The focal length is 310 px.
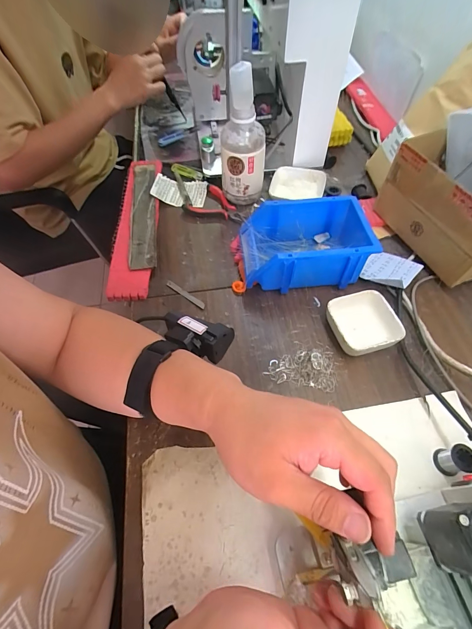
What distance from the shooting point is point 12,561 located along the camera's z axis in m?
0.24

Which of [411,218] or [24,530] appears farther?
[411,218]

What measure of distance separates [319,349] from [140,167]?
51.4 centimetres

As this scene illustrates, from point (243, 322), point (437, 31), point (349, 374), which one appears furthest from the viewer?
point (437, 31)

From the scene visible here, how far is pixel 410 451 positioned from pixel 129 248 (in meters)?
0.47

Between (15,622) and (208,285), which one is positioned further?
(208,285)

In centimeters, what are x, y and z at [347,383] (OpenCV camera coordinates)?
(14.2, 8.8, 39.7)

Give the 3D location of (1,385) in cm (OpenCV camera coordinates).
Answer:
(-19.9, 6.0, 26.4)

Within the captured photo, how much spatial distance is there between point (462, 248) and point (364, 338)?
0.18 metres

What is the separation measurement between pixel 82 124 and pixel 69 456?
2.218ft

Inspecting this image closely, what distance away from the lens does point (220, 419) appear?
23.6 centimetres

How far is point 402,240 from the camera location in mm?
520

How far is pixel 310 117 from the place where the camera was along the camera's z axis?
76.5 cm

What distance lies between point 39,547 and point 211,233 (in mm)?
470

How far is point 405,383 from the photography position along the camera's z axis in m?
0.40

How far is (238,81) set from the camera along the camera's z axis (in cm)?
47.8

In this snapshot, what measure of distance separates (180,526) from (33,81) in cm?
76.8

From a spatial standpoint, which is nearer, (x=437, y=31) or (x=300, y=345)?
(x=300, y=345)

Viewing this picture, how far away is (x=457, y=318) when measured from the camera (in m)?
0.45

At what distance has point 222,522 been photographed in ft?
1.04

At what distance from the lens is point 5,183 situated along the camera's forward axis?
59.7 cm

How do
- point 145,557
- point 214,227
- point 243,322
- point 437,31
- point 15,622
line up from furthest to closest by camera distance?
point 437,31 → point 214,227 → point 243,322 → point 145,557 → point 15,622

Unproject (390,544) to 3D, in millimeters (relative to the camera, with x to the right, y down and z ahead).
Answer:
(94, 139, 189)
